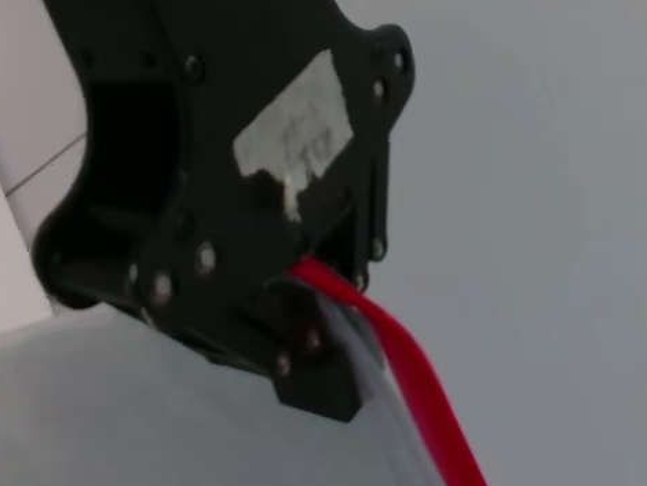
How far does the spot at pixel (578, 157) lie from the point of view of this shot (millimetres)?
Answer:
Its depth is about 399mm.
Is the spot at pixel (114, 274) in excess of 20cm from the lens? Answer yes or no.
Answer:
no
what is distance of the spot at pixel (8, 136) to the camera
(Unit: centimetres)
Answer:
It's roughly 56.6cm from the lens.
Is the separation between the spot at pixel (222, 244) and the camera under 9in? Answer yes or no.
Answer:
yes
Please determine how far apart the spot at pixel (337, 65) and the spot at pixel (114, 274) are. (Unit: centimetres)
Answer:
That's roughly 5.9cm.
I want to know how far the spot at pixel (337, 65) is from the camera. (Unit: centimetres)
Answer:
That's 16.4cm.
